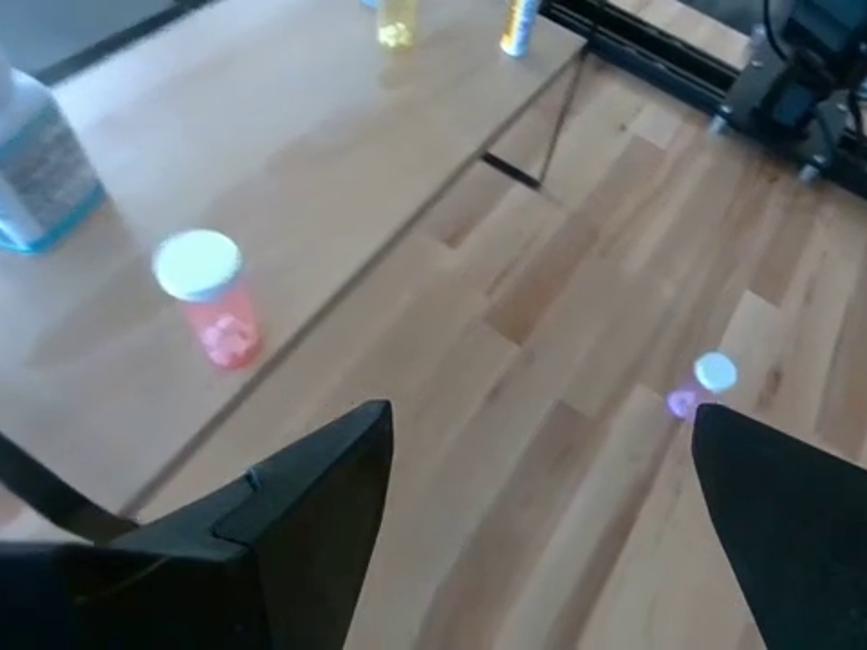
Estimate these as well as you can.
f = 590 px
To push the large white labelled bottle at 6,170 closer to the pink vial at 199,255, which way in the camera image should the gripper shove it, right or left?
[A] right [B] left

[A] right

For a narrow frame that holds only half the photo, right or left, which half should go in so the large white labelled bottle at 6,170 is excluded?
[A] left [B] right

[B] right

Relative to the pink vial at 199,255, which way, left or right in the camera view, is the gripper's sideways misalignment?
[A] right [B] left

[A] right

